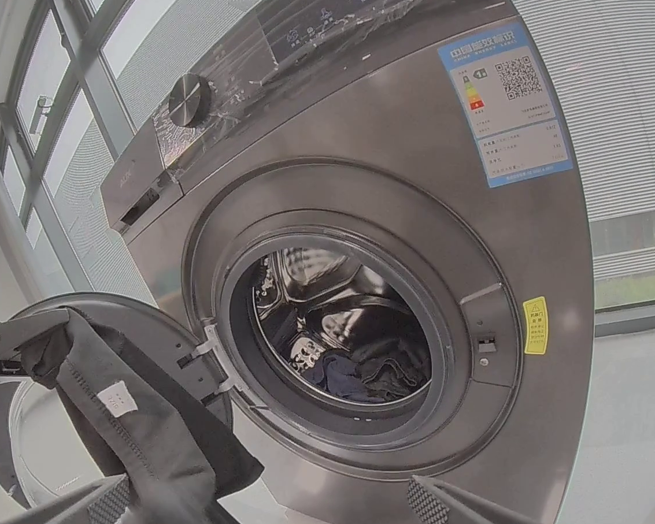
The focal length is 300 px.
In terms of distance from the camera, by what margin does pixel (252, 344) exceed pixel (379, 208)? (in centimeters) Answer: Around 18.2 centimetres
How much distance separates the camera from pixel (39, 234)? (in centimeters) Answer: Around 206.5 centimetres
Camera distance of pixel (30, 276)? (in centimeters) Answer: Around 211.6 centimetres
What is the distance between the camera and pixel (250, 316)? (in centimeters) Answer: Around 46.1 centimetres
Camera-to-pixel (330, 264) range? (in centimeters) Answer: Around 64.9 centimetres
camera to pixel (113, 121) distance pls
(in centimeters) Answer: Around 123.3 centimetres
